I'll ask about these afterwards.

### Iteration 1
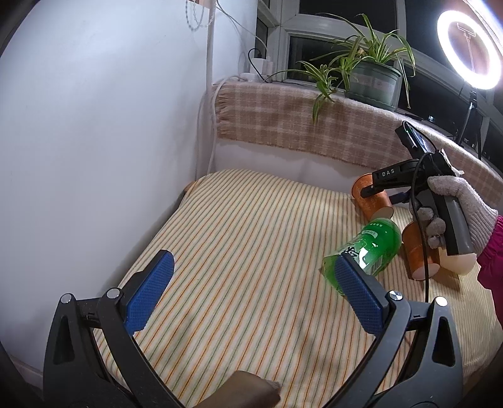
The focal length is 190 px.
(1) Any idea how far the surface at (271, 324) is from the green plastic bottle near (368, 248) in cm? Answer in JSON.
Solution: {"value_cm": 13.9}
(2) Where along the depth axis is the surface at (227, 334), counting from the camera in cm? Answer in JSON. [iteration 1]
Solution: {"value_cm": 16.3}

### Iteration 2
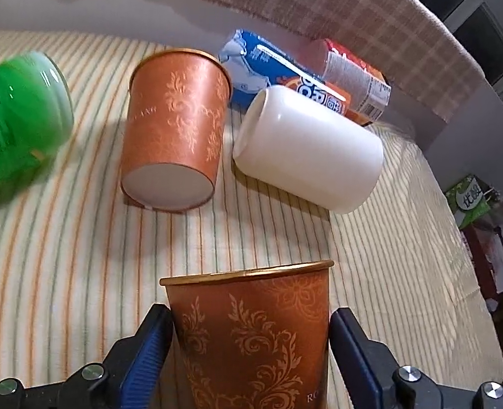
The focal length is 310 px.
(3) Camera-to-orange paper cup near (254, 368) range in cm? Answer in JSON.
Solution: {"value_cm": 8.8}
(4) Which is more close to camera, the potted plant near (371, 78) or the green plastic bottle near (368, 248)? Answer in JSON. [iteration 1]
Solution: {"value": "green plastic bottle"}

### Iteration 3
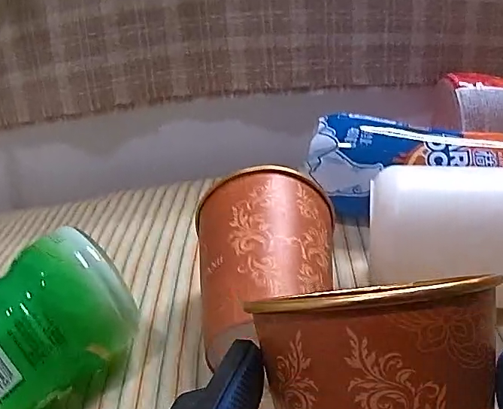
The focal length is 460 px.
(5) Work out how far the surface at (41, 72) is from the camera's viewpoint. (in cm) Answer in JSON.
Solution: {"value_cm": 34.4}
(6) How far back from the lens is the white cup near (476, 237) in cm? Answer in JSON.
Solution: {"value_cm": 18.2}
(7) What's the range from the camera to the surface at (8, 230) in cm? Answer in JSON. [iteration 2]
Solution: {"value_cm": 12.9}
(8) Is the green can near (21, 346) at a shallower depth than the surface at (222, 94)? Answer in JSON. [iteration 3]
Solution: {"value": true}
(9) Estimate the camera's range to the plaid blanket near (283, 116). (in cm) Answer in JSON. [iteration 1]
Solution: {"value_cm": 36.8}
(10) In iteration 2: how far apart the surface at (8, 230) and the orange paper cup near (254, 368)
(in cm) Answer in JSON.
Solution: {"value_cm": 14.5}
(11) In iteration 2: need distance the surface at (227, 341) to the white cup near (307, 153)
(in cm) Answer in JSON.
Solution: {"value_cm": 14.0}
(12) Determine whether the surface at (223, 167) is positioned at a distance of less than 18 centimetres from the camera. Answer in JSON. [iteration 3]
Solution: {"value": false}
